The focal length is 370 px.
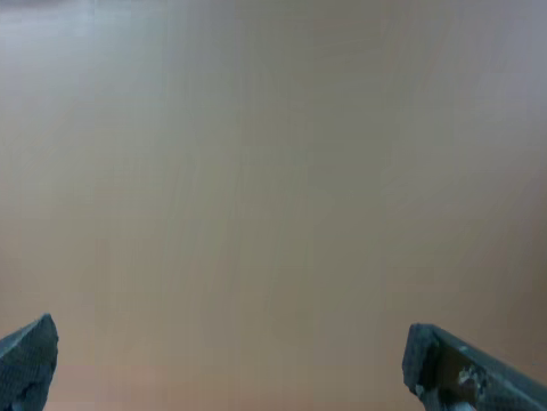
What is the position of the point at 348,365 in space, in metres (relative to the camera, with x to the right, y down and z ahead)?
(0.123, 0.267, 0.630)

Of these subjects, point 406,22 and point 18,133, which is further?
point 18,133

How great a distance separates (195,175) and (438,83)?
1.408ft

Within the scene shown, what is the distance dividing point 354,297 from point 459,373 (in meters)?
0.570

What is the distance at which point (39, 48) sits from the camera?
68.5 centimetres

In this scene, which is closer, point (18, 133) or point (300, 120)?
point (300, 120)

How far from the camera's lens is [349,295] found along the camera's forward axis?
2.071 ft

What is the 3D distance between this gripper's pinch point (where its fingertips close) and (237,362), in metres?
0.618

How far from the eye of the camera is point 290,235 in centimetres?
64.7

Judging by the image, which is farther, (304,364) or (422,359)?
(304,364)

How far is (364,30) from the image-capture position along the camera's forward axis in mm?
618

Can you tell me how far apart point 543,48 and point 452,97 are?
13.6 centimetres

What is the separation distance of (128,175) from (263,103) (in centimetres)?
28.9

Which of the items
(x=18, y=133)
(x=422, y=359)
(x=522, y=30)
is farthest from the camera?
(x=18, y=133)

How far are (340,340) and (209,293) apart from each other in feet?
0.789

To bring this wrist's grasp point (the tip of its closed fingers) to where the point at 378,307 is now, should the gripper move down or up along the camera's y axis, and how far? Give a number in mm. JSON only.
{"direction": "down", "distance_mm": 132}

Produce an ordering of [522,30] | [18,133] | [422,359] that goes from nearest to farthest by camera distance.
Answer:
[422,359]
[522,30]
[18,133]

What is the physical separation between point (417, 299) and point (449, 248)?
95 mm

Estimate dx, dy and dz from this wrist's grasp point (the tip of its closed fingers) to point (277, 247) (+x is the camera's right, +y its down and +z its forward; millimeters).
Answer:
(15, 38, 556)

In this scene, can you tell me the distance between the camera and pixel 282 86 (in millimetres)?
643

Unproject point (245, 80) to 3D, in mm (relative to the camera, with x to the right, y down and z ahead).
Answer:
(-50, -221, 650)

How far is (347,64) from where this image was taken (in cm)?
62.6

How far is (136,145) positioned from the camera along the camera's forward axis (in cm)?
68.1

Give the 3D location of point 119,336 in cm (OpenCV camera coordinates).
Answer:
(-30.2, 25.5, 69.4)

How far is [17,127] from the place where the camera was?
709 millimetres

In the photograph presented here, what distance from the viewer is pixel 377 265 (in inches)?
24.62

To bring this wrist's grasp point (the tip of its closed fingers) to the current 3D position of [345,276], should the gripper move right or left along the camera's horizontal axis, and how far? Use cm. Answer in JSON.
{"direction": "right", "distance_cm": 12.9}
